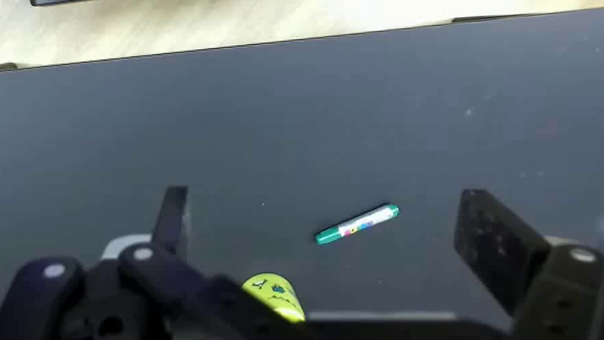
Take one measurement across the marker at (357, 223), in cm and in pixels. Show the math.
True size ≈ 12.1 cm
Edges: (316, 240), (398, 207)
Apparent size = √((398 − 316)² + (240 − 207)²) = 88 px
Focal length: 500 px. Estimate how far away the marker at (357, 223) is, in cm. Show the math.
Depth = focal length × true size ÷ apparent size = 500 × 12.1 ÷ 88 = 68.8 cm
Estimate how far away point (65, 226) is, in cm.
66.8
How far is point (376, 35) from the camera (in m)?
0.644
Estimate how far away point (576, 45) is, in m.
0.666
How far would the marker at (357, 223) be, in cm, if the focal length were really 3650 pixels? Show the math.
Depth = focal length × true size ÷ apparent size = 3650 × 12.1 ÷ 88 = 501.9 cm
